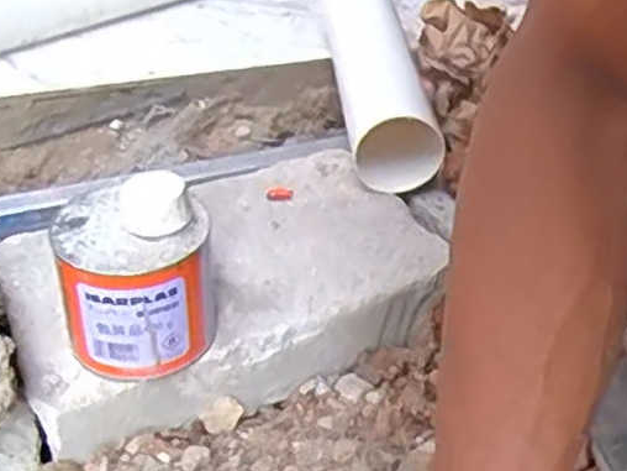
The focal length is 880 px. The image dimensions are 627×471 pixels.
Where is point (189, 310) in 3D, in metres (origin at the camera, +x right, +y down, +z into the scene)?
(-0.078, 0.048, 0.557)

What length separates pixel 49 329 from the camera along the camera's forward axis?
61.2 centimetres

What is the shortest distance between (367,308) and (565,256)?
310 mm

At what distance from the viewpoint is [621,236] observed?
1.156 ft

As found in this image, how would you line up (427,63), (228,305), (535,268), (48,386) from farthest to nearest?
(427,63), (228,305), (48,386), (535,268)

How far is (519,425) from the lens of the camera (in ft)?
1.111

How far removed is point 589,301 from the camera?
34.2 cm

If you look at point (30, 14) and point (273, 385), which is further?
point (30, 14)

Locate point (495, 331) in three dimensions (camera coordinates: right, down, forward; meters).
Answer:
(0.072, 0.038, 0.349)

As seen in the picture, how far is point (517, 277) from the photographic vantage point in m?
0.345

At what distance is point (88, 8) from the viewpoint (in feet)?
3.147

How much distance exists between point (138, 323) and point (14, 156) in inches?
14.10

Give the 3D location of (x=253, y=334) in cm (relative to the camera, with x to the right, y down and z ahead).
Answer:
(-4.1, 6.8, 60.7)

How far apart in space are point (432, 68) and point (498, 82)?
0.471m

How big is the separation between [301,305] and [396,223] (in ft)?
0.407

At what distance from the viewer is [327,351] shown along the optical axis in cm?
64.2

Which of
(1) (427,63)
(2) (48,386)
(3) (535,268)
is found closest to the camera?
(3) (535,268)

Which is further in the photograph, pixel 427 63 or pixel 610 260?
pixel 427 63

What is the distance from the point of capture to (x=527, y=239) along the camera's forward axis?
0.340 m

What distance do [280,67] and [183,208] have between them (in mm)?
382

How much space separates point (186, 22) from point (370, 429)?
22.80 inches

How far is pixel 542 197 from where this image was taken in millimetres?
337

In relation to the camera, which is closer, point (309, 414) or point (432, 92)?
point (309, 414)
